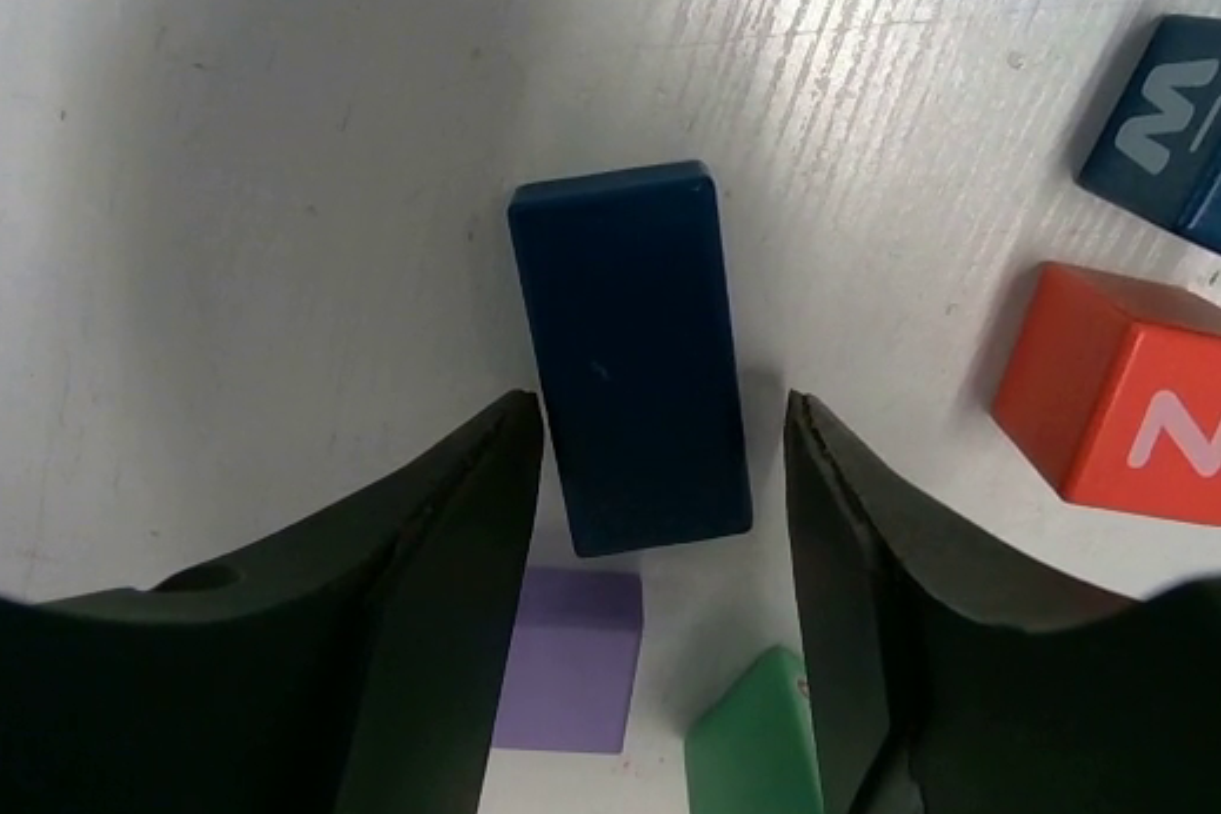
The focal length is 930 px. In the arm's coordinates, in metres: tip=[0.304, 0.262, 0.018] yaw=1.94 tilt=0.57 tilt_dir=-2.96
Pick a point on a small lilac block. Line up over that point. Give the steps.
Small lilac block: at (570, 659)
Going straight down, the gripper lands at: (660, 415)
Error right in the image ~ -0.015 m
Error up in the image ~ -0.041 m
Image right, in the arm's axes = (cos(yaw), sin(yaw)) = (cos(1.94), sin(1.94)) = (-0.361, 0.933)
Image up, in the arm's axes = (-sin(yaw), cos(yaw)) = (-0.933, -0.361)
Move = error right * image right + error up * image up = -0.015 * (-0.361, 0.933) + (-0.041) * (-0.933, -0.361) = (0.044, 0.001) m
Target = tip + move = (0.304, 0.262) + (0.044, 0.001) = (0.348, 0.263) m
Distance to move = sqrt(0.044**2 + 0.001**2) = 0.044 m
Lined up before the move (within 0.02 m)? 0.044 >= 0.02, so no
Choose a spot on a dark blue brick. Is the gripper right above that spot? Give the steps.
Dark blue brick: at (636, 358)
Going straight down, the gripper lands at: (660, 415)
Error right in the image ~ -0.003 m
Error up in the image ~ 0.013 m
Image right, in the arm's axes = (cos(yaw), sin(yaw)) = (cos(1.94), sin(1.94)) = (-0.361, 0.933)
Image up, in the arm's axes = (-sin(yaw), cos(yaw)) = (-0.933, -0.361)
Move = error right * image right + error up * image up = -0.003 * (-0.361, 0.933) + 0.013 * (-0.933, -0.361) = (-0.011, -0.007) m
Target = tip + move = (0.304, 0.262) + (-0.011, -0.007) = (0.293, 0.255) m
Distance to move = sqrt((-0.011)**2 + (-0.007)**2) = 0.013 m
Lined up (within 0.02 m)? 0.013 < 0.02, so yes
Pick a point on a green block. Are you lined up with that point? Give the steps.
Green block: at (758, 770)
Going straight down, the gripper lands at: (660, 415)
Error right in the image ~ 0.016 m
Error up in the image ~ -0.061 m
Image right, in the arm's axes = (cos(yaw), sin(yaw)) = (cos(1.94), sin(1.94)) = (-0.361, 0.933)
Image up, in the arm's axes = (-sin(yaw), cos(yaw)) = (-0.933, -0.361)
Move = error right * image right + error up * image up = 0.016 * (-0.361, 0.933) + (-0.061) * (-0.933, -0.361) = (0.051, 0.037) m
Target = tip + move = (0.304, 0.262) + (0.051, 0.037) = (0.355, 0.299) m
Distance to move = sqrt(0.051**2 + 0.037**2) = 0.063 m
Lined up (within 0.02 m)? 0.063 >= 0.02, so no
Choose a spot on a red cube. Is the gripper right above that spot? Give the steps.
Red cube: at (1144, 389)
Going straight down, the gripper lands at: (660, 415)
Error right in the image ~ 0.067 m
Error up in the image ~ 0.013 m
Image right, in the arm's axes = (cos(yaw), sin(yaw)) = (cos(1.94), sin(1.94)) = (-0.361, 0.933)
Image up, in the arm's axes = (-sin(yaw), cos(yaw)) = (-0.933, -0.361)
Move = error right * image right + error up * image up = 0.067 * (-0.361, 0.933) + 0.013 * (-0.933, -0.361) = (-0.036, 0.058) m
Target = tip + move = (0.304, 0.262) + (-0.036, 0.058) = (0.268, 0.320) m
Distance to move = sqrt((-0.036)**2 + 0.058**2) = 0.068 m
Lined up (within 0.02 m)? 0.068 >= 0.02, so no
